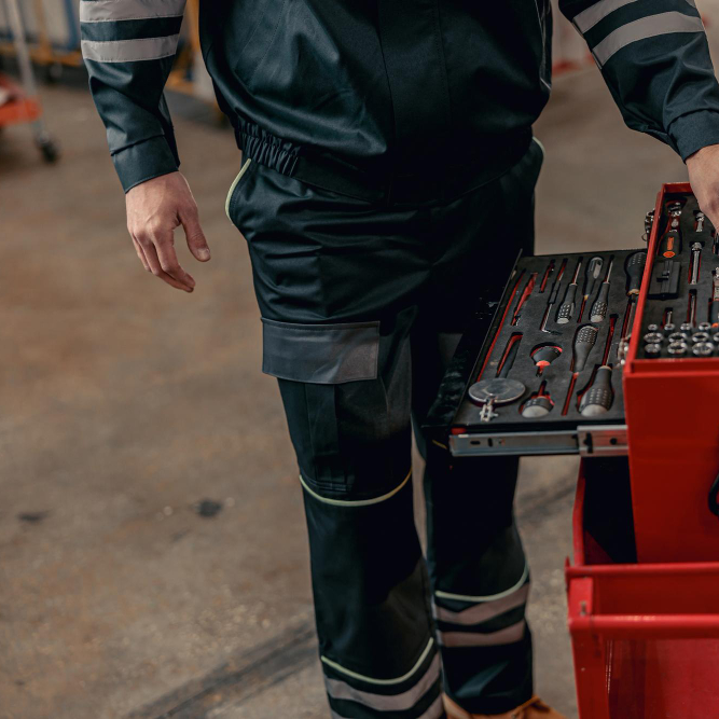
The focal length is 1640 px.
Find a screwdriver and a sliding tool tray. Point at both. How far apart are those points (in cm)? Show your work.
Screwdriver: at (599, 384), depth ~ 235.0 cm
Sliding tool tray: at (544, 361), depth ~ 245.3 cm
Difference across the image ~ 8.4 cm
Depth difference = 245.3 - 235.0 = 10.3 cm
Distance = sqrt(difference across the image**2 + depth difference**2) = sqrt(8.4**2 + 10.3**2) = 13.3 cm
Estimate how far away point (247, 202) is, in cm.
261.5
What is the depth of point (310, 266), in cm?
259.0
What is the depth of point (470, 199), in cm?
267.0
